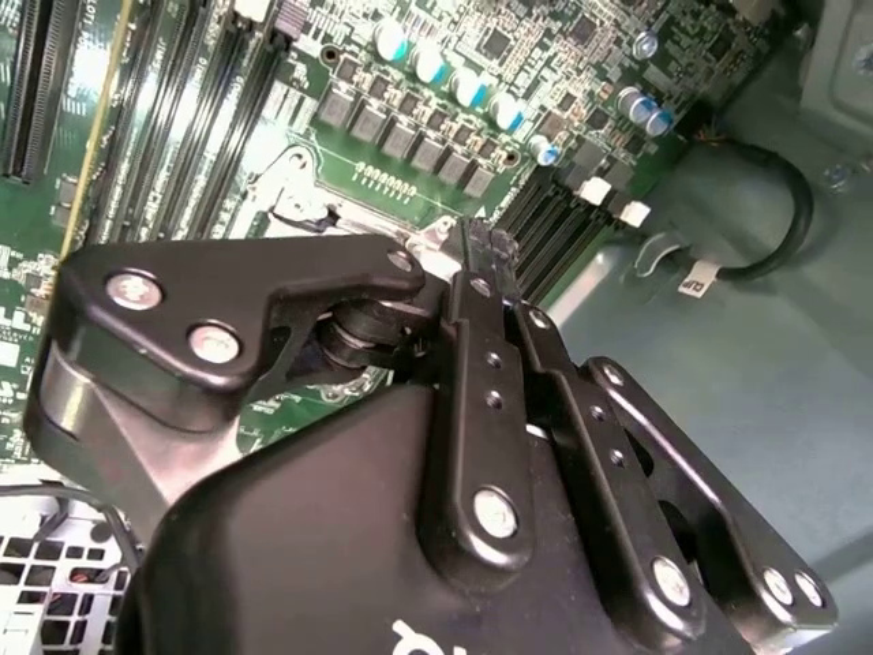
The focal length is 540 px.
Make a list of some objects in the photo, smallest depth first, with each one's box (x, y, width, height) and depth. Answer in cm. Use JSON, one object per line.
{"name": "black memory slot", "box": [3, 0, 76, 183], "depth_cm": 13.0}
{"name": "black memory slot", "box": [110, 0, 99, 242], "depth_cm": 13.9}
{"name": "blue silver capacitor", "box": [374, 18, 34, 43], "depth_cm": 14.3}
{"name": "black cable", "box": [701, 139, 113, 142], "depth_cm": 14.6}
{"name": "black memory slot", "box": [150, 22, 97, 217], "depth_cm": 14.6}
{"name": "blue silver capacitor", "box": [412, 41, 35, 44], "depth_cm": 14.9}
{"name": "green motherboard", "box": [0, 0, 786, 468], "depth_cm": 15.0}
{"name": "black memory slot", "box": [187, 37, 99, 202], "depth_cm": 15.0}
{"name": "blue silver capacitor", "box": [617, 87, 42, 39], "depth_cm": 16.9}
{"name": "blue silver capacitor", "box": [528, 135, 33, 31], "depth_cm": 17.2}
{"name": "blue silver capacitor", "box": [645, 106, 29, 32], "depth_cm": 17.3}
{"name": "black cable", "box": [0, 484, 140, 90], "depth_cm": 23.0}
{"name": "white perforated metal panel", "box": [0, 498, 128, 157], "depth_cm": 26.8}

